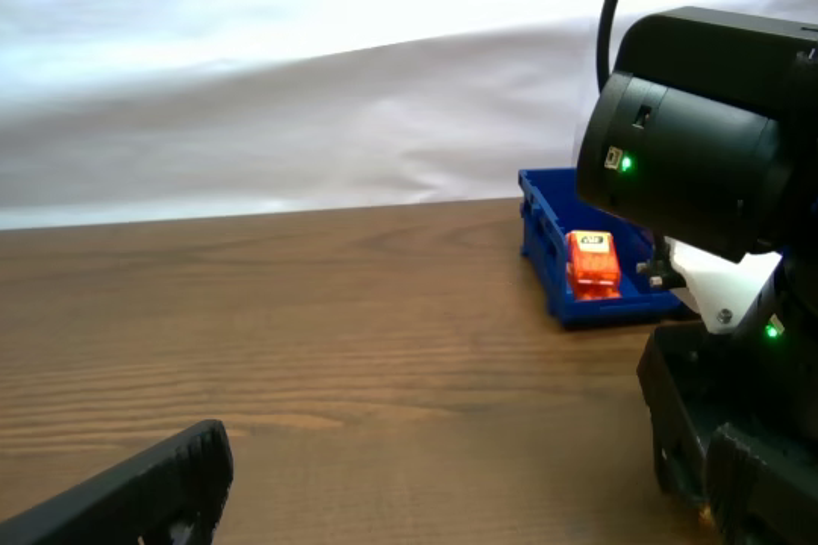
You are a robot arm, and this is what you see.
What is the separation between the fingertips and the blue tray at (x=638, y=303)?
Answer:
31.8 centimeters.
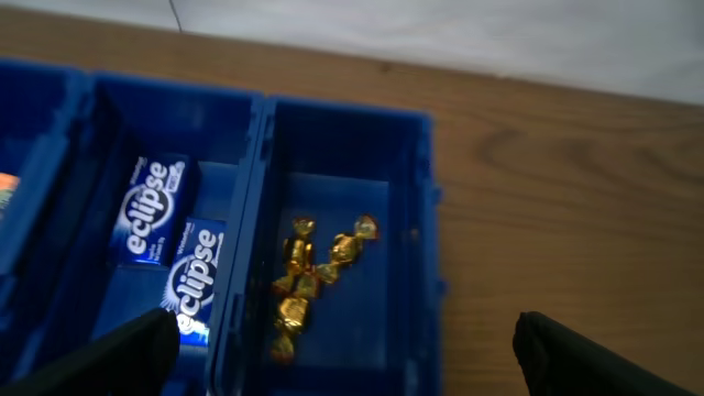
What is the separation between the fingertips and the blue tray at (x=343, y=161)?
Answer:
17.4 centimeters.
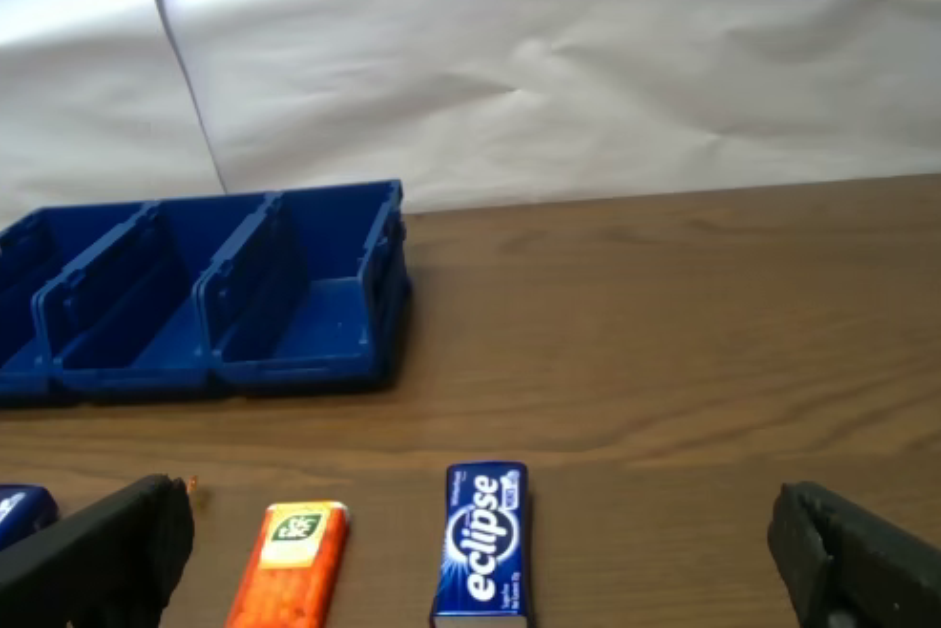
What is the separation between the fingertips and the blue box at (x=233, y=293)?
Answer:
33.9 centimeters.
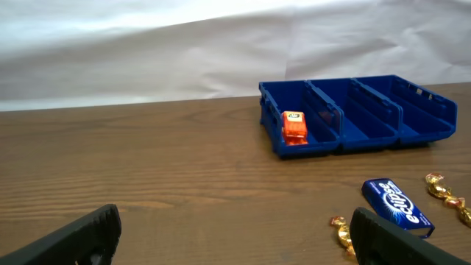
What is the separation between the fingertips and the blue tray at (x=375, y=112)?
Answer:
42.9 centimeters.
